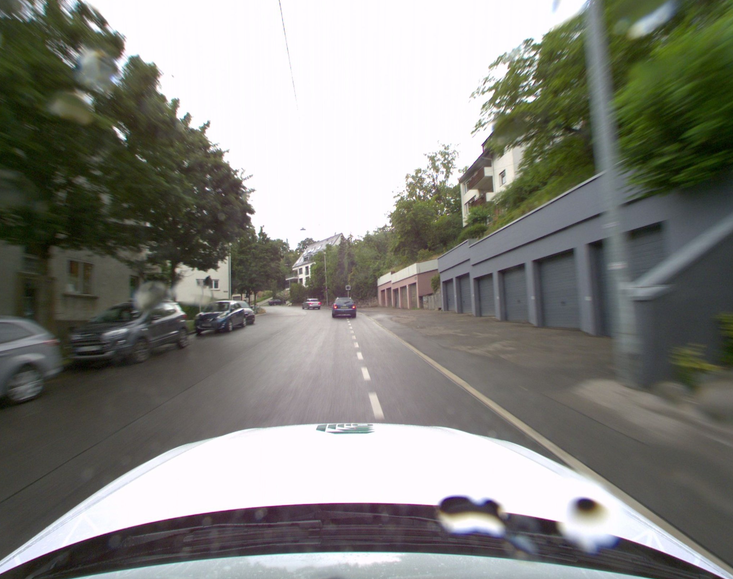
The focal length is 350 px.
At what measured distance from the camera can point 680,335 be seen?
572 cm

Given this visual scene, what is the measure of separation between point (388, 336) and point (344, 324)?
19.5ft

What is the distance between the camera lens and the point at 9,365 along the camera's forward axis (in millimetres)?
5071

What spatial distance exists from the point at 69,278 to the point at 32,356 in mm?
11440

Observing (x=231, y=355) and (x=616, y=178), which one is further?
(x=231, y=355)

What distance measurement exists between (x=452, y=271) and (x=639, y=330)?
18151mm

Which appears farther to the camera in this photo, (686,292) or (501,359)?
(501,359)

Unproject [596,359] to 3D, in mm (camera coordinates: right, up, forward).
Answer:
(4254, -1302, 6850)

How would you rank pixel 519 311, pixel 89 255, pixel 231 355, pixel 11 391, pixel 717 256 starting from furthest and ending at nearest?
pixel 519 311, pixel 89 255, pixel 231 355, pixel 717 256, pixel 11 391

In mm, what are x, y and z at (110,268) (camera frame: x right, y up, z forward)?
(-13138, 1050, 16746)

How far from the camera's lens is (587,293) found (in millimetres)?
10936

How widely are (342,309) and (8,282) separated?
1668cm

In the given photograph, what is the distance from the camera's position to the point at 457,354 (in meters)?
8.43

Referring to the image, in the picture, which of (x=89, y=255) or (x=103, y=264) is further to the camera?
(x=103, y=264)

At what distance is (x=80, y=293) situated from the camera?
14733 millimetres

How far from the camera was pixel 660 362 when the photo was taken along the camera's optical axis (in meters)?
5.28

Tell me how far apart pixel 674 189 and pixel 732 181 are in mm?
1006

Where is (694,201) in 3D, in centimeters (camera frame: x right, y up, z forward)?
(667, 178, 771)

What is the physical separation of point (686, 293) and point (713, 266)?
0.69 metres

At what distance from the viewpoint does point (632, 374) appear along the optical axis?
5164 mm

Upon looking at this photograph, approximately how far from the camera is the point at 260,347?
9903 millimetres

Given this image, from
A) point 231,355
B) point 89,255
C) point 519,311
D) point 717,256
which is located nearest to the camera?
point 717,256

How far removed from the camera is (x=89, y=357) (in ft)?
26.2
